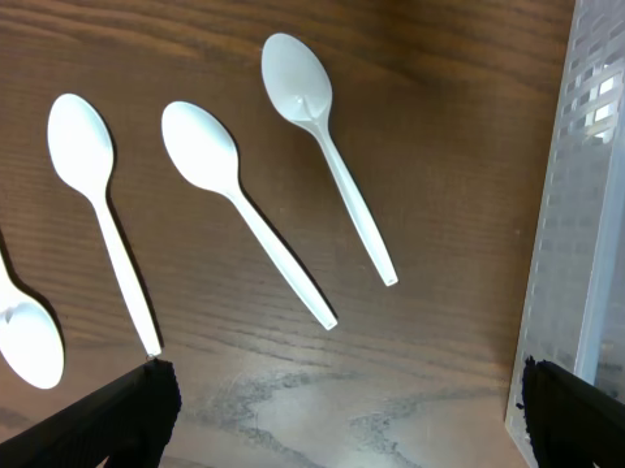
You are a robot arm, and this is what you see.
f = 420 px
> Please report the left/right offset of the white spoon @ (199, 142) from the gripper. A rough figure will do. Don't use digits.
Three inches to the left.
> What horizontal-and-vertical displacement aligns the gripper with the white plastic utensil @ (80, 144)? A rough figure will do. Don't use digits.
Six inches to the left / zero inches up.
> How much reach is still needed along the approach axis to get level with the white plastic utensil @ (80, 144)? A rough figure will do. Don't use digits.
Seven inches.
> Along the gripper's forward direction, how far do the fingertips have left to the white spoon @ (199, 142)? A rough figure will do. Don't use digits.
Seven inches.
